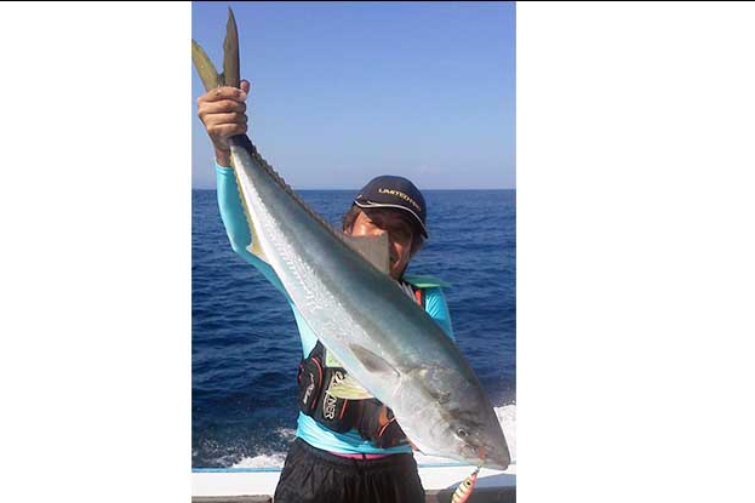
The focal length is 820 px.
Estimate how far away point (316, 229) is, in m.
1.84
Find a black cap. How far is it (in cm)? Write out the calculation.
Position in the image: (394, 198)
Opposite edges: (364, 187), (425, 209)
Size in the image = √((425 - 364)² + (209 - 187)²) = 65 px
True size ≈ 16.1 cm
Distance from the camera = focal length · true size / size in the image = 820 · 16.1 / 65 = 203.1 cm
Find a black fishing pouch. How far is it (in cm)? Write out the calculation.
Position in the image: (319, 394)
Opposite edges: (309, 354), (343, 432)
Size in the image = √((343 - 309)² + (432 - 354)²) = 85 px
True size ≈ 21.1 cm
Distance from the camera = focal length · true size / size in the image = 820 · 21.1 / 85 = 203.6 cm
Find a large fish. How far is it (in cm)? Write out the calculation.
Position in the image: (362, 308)
Opposite edges: (192, 43), (493, 468)
Size in the image = √((493 - 192)² + (468 - 43)²) = 521 px
True size ≈ 114.4 cm
Distance from the camera = focal length · true size / size in the image = 820 · 114.4 / 521 = 180.1 cm
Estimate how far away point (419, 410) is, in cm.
175.2
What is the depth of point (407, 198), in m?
2.01
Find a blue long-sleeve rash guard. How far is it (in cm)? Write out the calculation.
Position in the image: (305, 332)
Opposite edges: (216, 163), (400, 451)
Size in the image = √((400 - 216)² + (451 - 163)²) = 342 px
True size ≈ 85.4 cm
Distance from the camera = focal length · true size / size in the image = 820 · 85.4 / 342 = 204.8 cm
